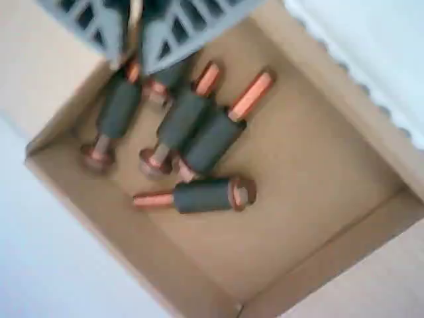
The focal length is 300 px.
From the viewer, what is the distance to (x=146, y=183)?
0.267 meters

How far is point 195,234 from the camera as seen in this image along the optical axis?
0.270 meters

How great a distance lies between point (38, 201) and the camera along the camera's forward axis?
0.295m

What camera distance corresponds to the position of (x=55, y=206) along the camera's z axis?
29.9cm

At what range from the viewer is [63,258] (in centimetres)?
28.1

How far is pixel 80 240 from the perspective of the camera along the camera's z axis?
0.293 metres

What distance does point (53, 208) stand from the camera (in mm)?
298

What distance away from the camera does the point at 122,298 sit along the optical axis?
0.282 m
